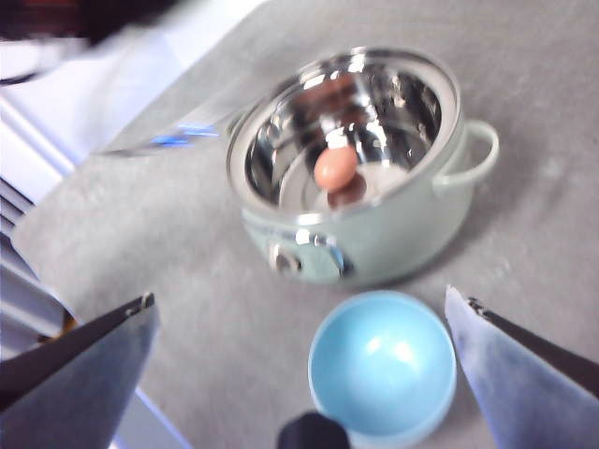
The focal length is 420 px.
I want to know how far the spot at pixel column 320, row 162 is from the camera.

46.3 centimeters.

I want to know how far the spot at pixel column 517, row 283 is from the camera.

39.5 centimeters.

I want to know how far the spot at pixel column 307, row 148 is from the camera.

49.6 centimeters.

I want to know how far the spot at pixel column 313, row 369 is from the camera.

36.3 centimeters.

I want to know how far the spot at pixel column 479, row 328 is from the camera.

11.3 centimeters.

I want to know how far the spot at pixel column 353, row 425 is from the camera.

34.4 centimeters.

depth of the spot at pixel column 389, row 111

46.6 centimeters.

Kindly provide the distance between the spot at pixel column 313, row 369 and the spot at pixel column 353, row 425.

5.4 centimeters.

